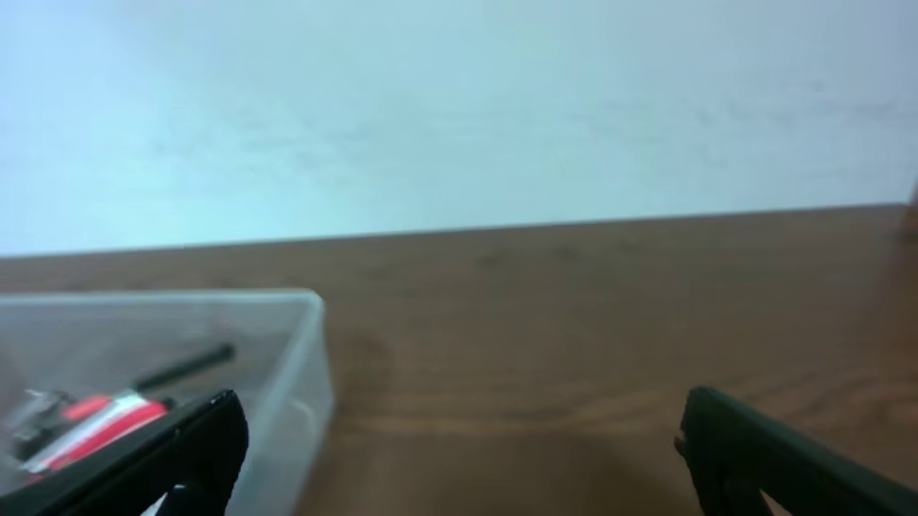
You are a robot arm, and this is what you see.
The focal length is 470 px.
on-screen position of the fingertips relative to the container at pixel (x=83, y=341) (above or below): Below.
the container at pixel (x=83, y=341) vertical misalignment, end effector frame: Down 0.162 m.
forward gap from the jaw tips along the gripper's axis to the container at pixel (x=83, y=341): 0.258 m.
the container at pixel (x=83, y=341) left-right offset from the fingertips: Left 0.323 m.
